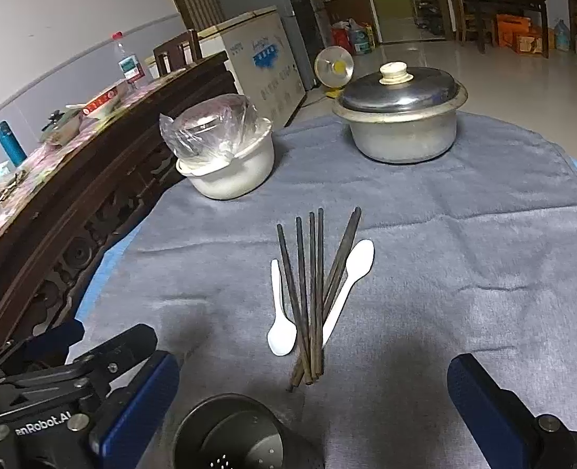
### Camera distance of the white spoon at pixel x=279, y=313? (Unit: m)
About 0.348 m.

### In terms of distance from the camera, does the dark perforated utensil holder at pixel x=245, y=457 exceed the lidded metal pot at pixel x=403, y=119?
No.

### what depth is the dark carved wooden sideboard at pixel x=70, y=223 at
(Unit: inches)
About 19.4 in.

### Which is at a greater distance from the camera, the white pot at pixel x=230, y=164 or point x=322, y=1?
Point x=322, y=1.

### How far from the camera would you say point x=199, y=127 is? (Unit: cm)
About 48.2 cm.

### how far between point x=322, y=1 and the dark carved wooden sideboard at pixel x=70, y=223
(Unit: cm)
About 392.7 cm.

